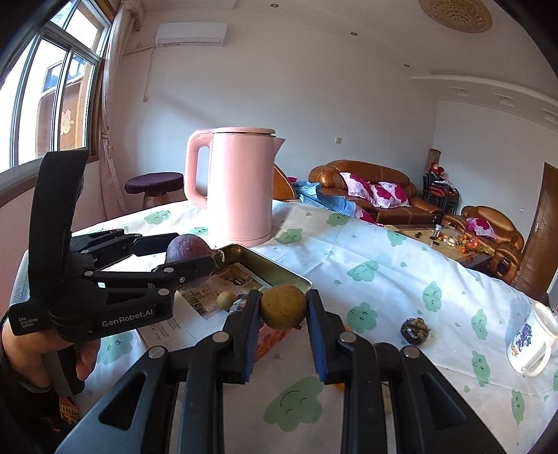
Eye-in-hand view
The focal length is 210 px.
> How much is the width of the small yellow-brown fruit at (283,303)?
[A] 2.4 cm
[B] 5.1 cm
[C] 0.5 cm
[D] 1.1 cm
A
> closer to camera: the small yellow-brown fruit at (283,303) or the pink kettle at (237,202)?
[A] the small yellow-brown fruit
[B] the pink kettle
A
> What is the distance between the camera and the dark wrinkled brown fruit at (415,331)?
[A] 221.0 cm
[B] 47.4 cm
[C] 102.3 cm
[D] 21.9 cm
D
